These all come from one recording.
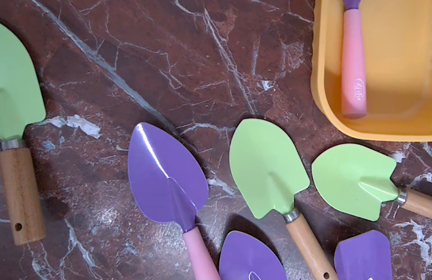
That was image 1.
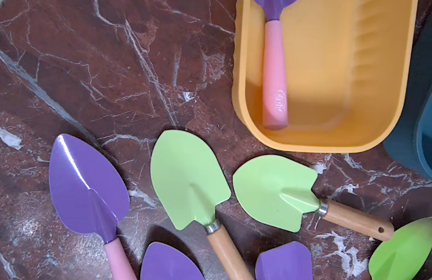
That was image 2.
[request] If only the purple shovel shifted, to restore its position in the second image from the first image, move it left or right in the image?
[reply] Left.
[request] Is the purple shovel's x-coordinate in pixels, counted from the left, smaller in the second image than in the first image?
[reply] Yes.
